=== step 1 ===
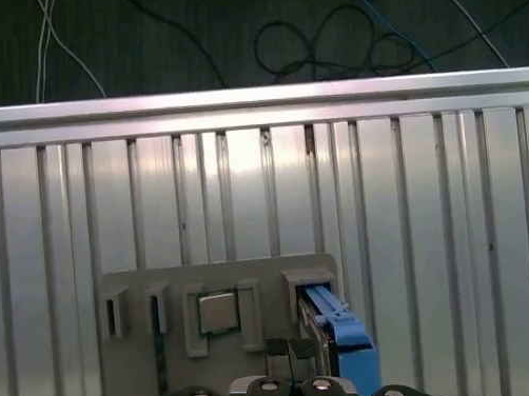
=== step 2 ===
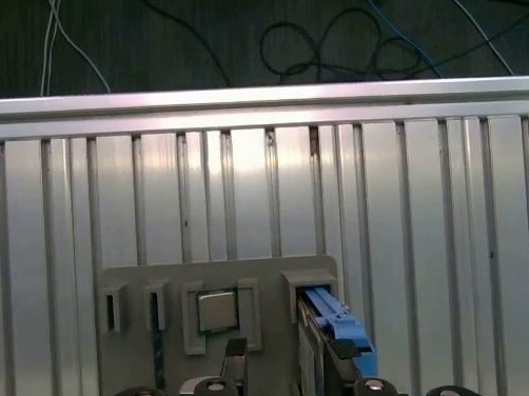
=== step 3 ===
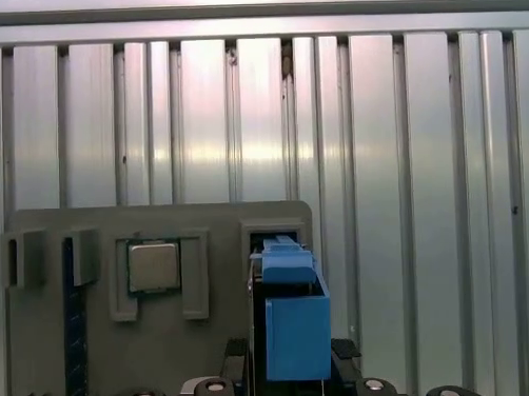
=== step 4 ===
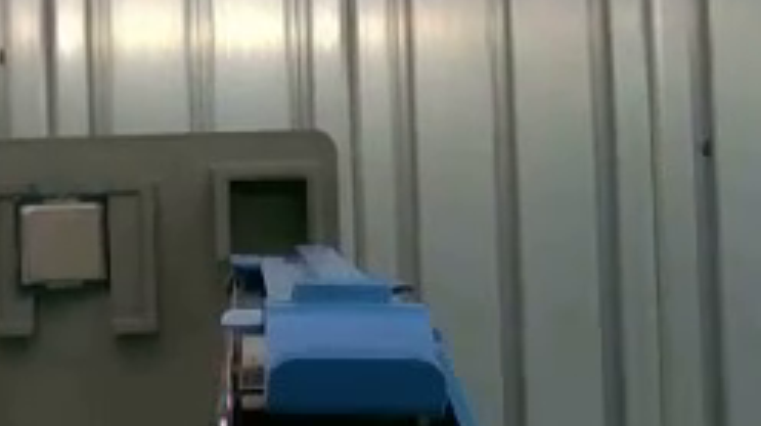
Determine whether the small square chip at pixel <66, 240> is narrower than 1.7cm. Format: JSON {"answer": false}
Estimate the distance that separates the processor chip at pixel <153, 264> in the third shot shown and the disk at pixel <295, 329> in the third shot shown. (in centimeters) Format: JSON {"answer_cm": 16}
